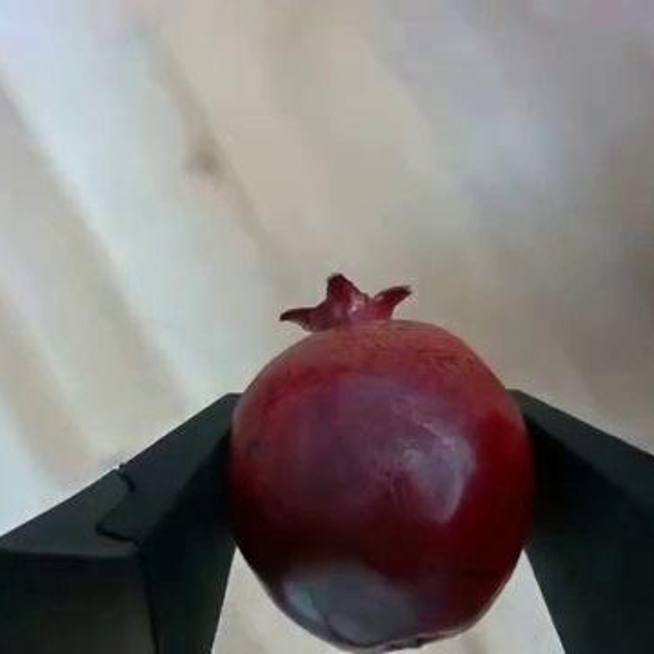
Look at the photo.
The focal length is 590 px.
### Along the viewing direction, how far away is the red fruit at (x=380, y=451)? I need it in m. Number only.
0.074

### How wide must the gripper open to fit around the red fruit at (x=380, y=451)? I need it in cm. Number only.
4.4

